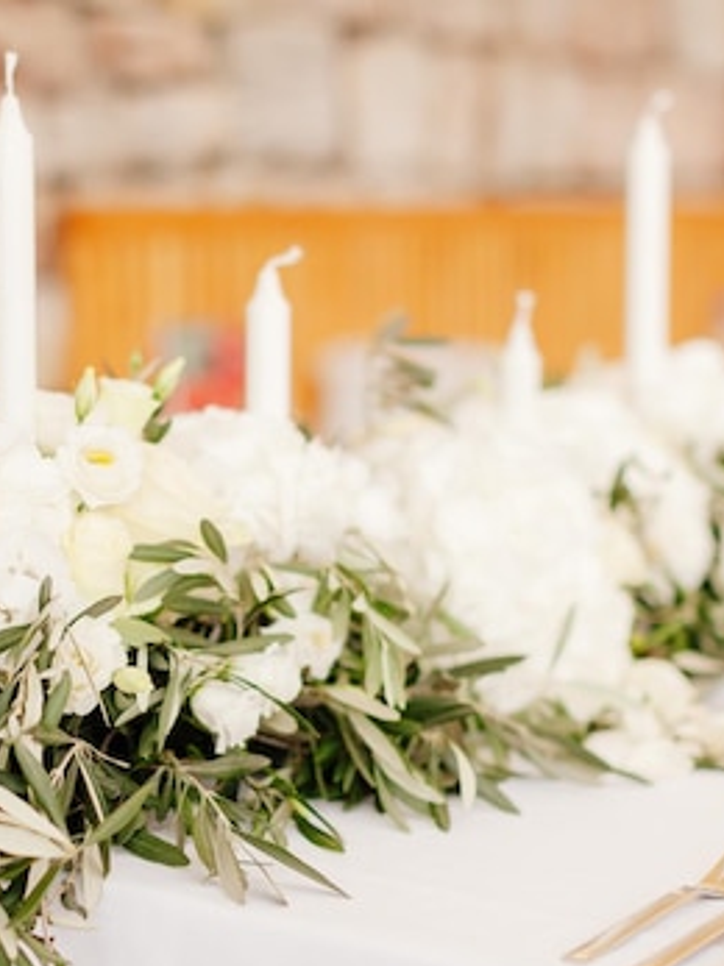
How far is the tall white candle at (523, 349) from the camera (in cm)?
152.6
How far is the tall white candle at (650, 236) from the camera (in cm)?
165.2
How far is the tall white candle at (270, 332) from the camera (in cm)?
126.5
